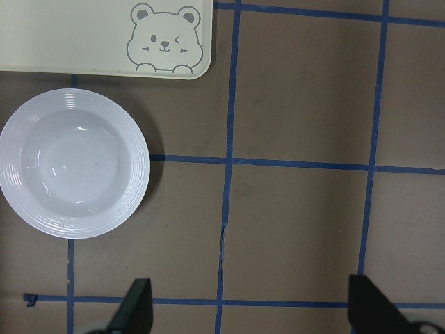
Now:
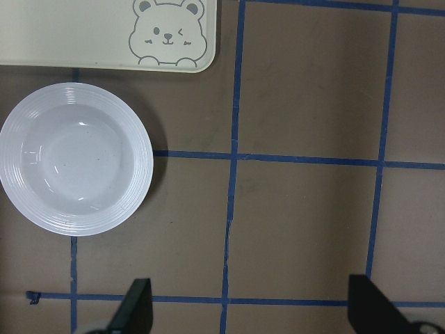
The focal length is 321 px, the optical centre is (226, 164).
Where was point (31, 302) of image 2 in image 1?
[28, 304]
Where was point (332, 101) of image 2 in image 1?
[324, 107]
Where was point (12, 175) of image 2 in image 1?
[11, 178]
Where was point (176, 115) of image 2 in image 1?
[173, 121]
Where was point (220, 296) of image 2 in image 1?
[215, 297]
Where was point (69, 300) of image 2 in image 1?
[66, 303]
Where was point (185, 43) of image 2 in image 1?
[181, 51]
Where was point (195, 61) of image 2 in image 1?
[191, 68]
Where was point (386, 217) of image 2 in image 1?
[377, 220]
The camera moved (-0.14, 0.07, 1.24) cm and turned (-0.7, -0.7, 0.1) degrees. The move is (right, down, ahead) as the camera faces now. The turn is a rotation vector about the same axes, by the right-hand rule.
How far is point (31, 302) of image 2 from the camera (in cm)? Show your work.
In image 1: (28, 304)
Lens distortion: small
Without the rotation = (28, 304) rotated by (0.7, 0.7, -0.1) degrees = (35, 299)
Parallax in x = 35 - 31 = 4 px, too small to triangulate
Depth by eye ≈ 50.9 cm
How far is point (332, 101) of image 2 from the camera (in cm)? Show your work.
In image 1: (324, 107)
Lens distortion: small
Without the rotation = (324, 107) rotated by (0.7, 0.7, -0.1) degrees = (328, 103)
Parallax in x = 328 - 332 = -4 px, too small to triangulate
Depth by eye ≈ 50.1 cm
